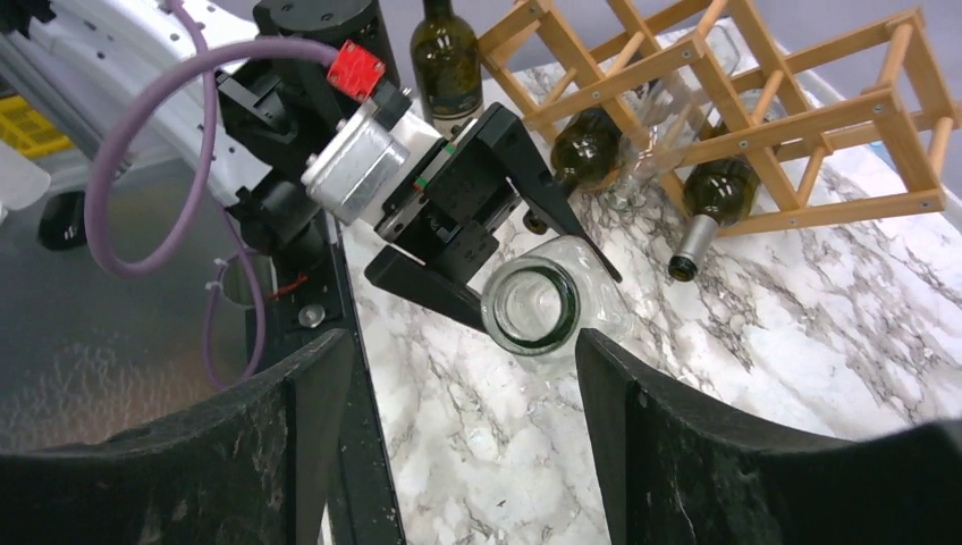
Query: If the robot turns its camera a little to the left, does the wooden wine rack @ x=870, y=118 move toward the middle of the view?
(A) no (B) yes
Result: (A)
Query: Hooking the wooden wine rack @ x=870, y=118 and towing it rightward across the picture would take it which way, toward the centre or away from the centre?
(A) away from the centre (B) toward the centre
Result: (A)
